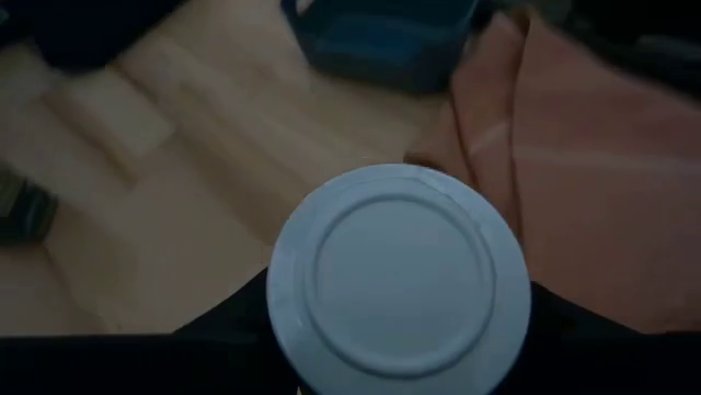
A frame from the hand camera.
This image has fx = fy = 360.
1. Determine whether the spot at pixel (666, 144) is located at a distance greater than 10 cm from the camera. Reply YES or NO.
YES
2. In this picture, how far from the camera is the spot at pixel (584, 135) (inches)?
9.3 in
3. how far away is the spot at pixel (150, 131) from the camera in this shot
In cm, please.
32.1 cm
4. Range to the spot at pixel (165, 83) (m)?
0.354 m
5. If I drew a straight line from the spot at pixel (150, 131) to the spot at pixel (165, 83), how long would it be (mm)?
63 mm
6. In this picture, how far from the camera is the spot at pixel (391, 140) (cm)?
27.9 cm
